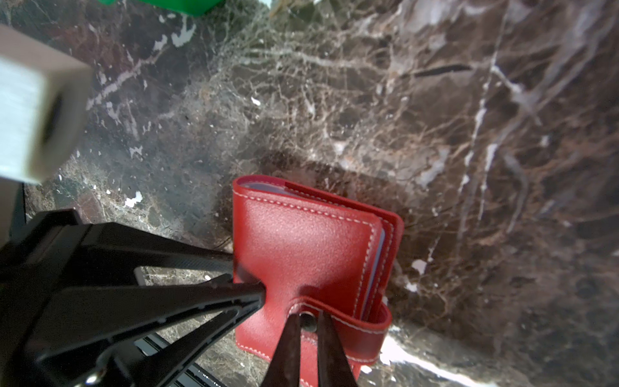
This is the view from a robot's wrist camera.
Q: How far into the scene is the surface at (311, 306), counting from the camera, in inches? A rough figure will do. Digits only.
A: 4
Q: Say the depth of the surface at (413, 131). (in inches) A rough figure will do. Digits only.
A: 3
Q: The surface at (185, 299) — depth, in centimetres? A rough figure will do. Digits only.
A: 9
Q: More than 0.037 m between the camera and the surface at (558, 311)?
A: yes
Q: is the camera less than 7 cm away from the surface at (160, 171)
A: no
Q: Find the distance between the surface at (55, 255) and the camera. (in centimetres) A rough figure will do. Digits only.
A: 9
